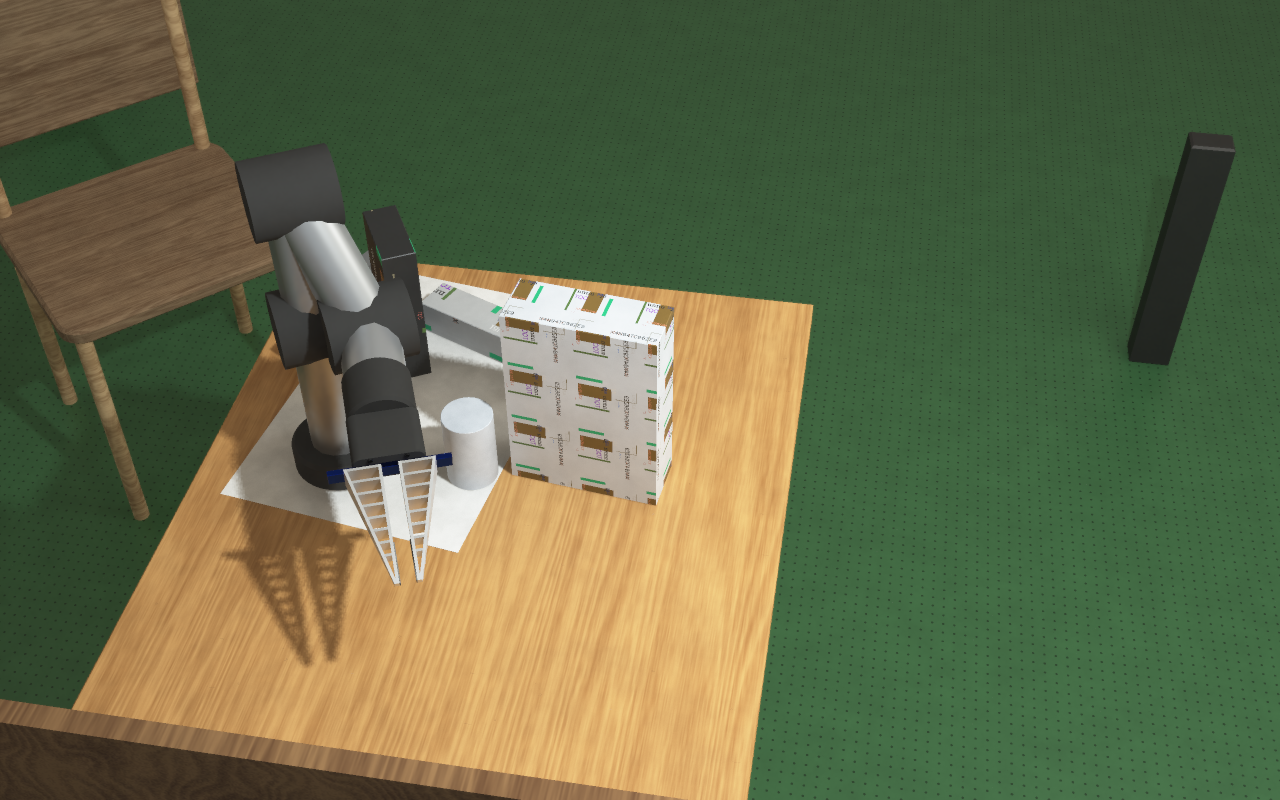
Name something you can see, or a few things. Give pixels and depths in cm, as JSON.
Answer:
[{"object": "box", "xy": [588, 389], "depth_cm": 153.2}]

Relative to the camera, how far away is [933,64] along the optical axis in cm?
397.2

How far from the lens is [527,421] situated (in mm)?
1590

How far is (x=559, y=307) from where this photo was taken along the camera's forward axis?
150.8cm

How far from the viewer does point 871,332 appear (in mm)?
3187

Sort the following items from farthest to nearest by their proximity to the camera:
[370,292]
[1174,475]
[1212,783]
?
[1174,475] > [1212,783] > [370,292]

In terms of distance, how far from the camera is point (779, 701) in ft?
8.219

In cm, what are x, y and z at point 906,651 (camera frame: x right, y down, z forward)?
(45.4, 42.8, 257.9)

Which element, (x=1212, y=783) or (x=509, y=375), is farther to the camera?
(x=1212, y=783)

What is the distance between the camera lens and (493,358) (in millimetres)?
1791

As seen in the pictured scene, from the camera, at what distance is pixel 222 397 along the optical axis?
304.6 cm

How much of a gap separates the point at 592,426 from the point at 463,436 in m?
0.136

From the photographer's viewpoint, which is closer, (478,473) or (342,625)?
(342,625)

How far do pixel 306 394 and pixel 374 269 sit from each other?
0.216 metres

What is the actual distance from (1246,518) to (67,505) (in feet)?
7.185

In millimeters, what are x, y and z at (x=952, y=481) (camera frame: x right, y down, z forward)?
(592, 154, 2871)

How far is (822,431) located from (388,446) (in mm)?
1675

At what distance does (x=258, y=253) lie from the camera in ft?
8.659
